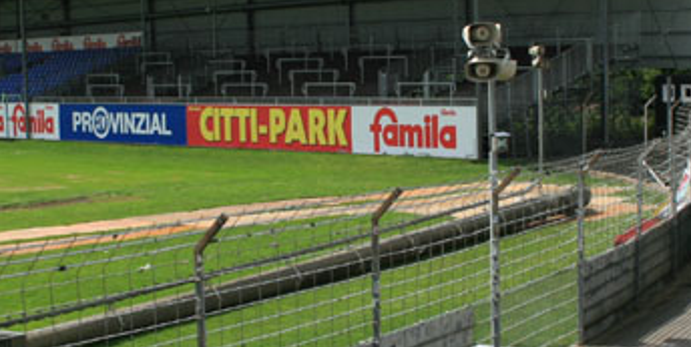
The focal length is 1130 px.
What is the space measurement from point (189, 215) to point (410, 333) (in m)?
10.9

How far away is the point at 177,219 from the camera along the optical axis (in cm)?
1911

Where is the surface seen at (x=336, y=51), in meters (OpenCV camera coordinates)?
(-0.40, -5.08, 47.10)

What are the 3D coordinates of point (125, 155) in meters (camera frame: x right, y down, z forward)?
(-7.14, -0.58, 36.33)

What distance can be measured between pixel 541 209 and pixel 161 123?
26.5 metres

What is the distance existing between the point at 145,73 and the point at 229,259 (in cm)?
3567

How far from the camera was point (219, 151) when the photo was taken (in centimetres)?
3731

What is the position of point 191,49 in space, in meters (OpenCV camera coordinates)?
(-7.06, -5.70, 51.69)

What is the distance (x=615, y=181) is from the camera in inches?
781

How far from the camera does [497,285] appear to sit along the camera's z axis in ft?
32.6

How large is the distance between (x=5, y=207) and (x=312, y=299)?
11.1m

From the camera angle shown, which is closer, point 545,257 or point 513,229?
point 545,257

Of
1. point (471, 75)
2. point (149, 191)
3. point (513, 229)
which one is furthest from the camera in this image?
point (149, 191)

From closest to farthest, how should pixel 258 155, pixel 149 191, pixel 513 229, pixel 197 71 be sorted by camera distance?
pixel 513 229 < pixel 149 191 < pixel 258 155 < pixel 197 71

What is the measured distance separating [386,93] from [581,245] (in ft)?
93.0

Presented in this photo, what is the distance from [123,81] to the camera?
1968 inches

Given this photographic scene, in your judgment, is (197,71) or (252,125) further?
(197,71)

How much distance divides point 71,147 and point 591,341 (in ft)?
104

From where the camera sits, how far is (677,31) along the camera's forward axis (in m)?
41.1

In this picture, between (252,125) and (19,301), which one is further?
(252,125)

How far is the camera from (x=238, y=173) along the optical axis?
2950 cm

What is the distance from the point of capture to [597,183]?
19.6m

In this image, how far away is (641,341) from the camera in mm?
12168
